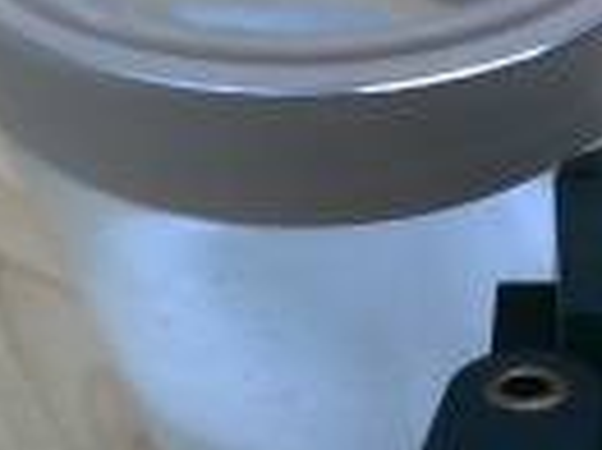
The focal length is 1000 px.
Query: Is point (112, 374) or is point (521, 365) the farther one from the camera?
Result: Point (112, 374)
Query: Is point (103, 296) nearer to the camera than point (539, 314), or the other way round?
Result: Point (539, 314)
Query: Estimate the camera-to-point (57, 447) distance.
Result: 16.9 centimeters
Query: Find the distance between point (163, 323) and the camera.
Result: 17.1 centimeters
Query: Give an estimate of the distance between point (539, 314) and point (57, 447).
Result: 10.2 centimeters
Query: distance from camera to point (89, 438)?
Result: 16.9 centimeters
